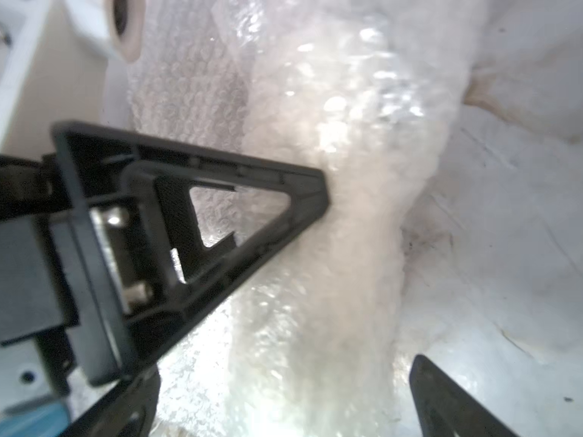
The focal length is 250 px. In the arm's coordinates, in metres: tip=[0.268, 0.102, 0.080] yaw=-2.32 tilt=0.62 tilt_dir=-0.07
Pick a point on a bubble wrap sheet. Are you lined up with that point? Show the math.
Bubble wrap sheet: at (317, 114)
Spot straight below the gripper: (334, 313)
Error right in the image ≈ 0.011 m (measured parallel to the ground, though from here the point appears left of the landing spot)
Error up in the image ≈ 0.088 m
Image right, in the arm's axes = (cos(yaw), sin(yaw)) = (cos(-2.32), sin(-2.32)) = (-0.681, -0.732)
Image up, in the arm's axes = (-sin(yaw), cos(yaw)) = (0.732, -0.681)
Move = error right · image right + error up · image up = 0.011 · (-0.681, -0.732) + 0.088 · (0.732, -0.681) = (0.057, -0.068) m
New position = tip + move = (0.268, 0.102) + (0.057, -0.068) = (0.325, 0.034) m
Distance to move = √(0.057² + (-0.068)²) = 0.089 m
Lined up (within 0.02 m)? 0.089 ≥ 0.02, so no
